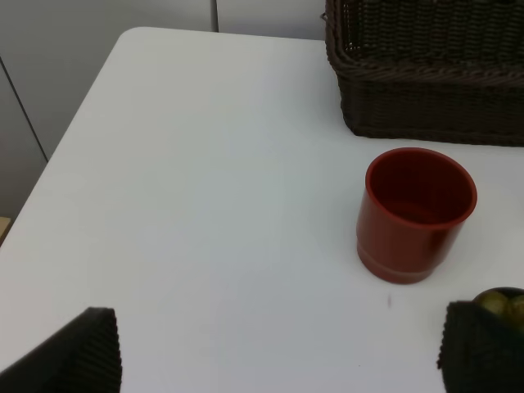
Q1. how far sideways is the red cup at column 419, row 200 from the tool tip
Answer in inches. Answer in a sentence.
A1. The lateral offset of the red cup at column 419, row 200 from the gripper fingertips is 5.1 in to the right.

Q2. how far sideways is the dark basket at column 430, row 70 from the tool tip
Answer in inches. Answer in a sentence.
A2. The lateral offset of the dark basket at column 430, row 70 from the gripper fingertips is 5.5 in to the right.

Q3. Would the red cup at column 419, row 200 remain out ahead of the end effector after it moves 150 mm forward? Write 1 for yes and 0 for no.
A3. 1

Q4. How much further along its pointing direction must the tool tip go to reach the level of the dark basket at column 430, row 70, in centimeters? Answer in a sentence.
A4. Moving straight along its axis, the tool tip reaches the level of the dark basket at column 430, row 70 after 34.1 cm.

